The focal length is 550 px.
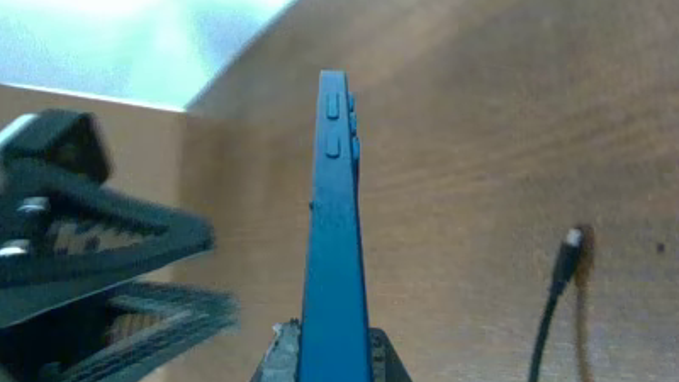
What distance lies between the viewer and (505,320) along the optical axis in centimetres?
30.0

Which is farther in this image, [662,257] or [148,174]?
[148,174]

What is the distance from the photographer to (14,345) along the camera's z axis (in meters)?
0.202

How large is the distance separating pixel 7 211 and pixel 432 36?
0.279 meters

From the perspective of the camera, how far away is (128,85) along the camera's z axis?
835 millimetres

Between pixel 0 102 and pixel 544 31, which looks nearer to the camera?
pixel 544 31

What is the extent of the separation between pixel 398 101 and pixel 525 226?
15.0 cm

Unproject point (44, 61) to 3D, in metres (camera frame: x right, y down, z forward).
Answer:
(-0.409, -0.180, 0.755)

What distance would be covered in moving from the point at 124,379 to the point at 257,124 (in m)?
0.444

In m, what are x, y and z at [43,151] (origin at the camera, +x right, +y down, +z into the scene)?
(-0.127, -0.017, 0.236)

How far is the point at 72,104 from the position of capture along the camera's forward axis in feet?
2.922

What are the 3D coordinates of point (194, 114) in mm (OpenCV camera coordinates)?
(-234, -124, 886)

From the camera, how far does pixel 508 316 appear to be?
0.298 metres

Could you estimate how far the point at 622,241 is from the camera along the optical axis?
24.5 cm

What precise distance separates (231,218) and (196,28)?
0.770 feet

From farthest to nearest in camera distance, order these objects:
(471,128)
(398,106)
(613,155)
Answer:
(398,106) → (471,128) → (613,155)

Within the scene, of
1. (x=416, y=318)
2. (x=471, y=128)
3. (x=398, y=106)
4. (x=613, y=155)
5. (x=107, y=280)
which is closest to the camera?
(x=107, y=280)

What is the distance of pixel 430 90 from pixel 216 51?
0.426 meters

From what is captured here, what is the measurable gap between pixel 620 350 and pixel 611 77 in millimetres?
124

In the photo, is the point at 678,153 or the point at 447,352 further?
the point at 447,352

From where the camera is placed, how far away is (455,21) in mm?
353

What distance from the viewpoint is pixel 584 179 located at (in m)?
0.263

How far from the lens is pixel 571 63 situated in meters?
0.274
